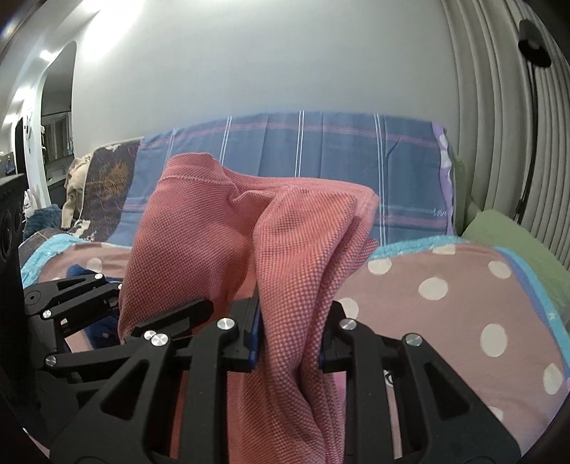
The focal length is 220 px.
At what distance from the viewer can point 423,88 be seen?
75.5 cm

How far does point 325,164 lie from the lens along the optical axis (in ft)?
2.480

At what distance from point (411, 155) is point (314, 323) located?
84.4cm

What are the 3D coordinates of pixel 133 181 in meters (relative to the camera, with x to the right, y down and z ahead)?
(-0.769, -0.225, 0.893)

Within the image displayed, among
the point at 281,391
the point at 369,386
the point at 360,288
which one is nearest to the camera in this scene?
the point at 369,386

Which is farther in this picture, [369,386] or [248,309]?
[248,309]

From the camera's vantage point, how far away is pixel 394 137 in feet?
2.399

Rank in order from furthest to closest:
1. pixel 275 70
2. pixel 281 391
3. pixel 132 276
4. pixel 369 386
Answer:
pixel 275 70
pixel 132 276
pixel 281 391
pixel 369 386

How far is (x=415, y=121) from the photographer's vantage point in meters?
0.723

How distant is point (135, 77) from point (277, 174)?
116.6cm

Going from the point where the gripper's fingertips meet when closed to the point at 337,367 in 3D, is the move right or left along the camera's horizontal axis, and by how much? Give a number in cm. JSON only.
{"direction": "right", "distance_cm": 1.8}

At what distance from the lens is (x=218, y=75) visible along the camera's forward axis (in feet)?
2.834

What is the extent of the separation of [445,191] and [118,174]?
154.2cm

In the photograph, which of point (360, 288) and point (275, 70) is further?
point (275, 70)

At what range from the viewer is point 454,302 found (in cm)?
30.8

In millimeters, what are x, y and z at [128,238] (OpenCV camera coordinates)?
(-694, 58, 783)

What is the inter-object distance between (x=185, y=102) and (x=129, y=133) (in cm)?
44.5

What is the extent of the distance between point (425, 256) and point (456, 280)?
0.132m

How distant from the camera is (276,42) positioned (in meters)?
0.777

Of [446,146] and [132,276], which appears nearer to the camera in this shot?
[132,276]

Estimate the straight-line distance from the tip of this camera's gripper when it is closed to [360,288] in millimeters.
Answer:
389

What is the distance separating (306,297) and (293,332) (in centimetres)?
1.6

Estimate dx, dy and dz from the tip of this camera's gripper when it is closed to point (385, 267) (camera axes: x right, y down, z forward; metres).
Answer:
(0.253, 0.068, 0.380)

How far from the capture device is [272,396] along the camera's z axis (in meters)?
0.076

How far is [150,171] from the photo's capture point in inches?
34.71

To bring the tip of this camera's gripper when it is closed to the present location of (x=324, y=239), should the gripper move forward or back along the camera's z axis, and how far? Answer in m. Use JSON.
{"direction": "back", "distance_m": 0.025}

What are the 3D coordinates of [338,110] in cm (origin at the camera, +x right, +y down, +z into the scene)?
(23.8, -51.5, 85.9)
